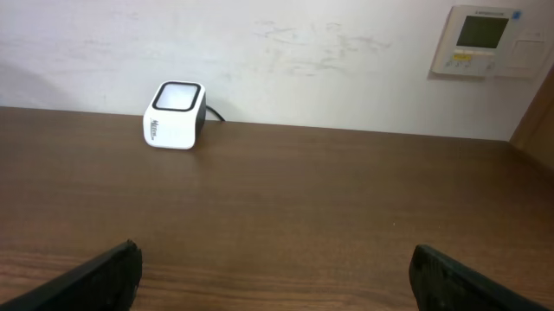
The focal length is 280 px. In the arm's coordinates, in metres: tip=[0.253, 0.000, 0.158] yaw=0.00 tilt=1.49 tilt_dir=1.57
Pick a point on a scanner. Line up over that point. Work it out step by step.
Scanner: at (175, 116)
Spot straight below the gripper: below the image
Offset right in the image ≈ -0.166 m
Offset up in the image ≈ 0.380 m
Image right, in the arm's axes = (cos(yaw), sin(yaw)) = (cos(0.00), sin(0.00)) = (1.000, 0.000)
Image up, in the arm's axes = (-sin(yaw), cos(yaw)) = (0.000, 1.000)
Move = offset right · image right + offset up · image up = -0.166 · (1.000, 0.000) + 0.380 · (0.000, 1.000) = (-0.166, 0.380) m
New position = tip + move = (0.253, 0.000) + (-0.166, 0.380) = (0.087, 0.380) m
Length of the move = √((-0.166)² + 0.380²) = 0.415 m
Lined up to begin with (within 0.02 m)? 0.415 ≥ 0.02, so no
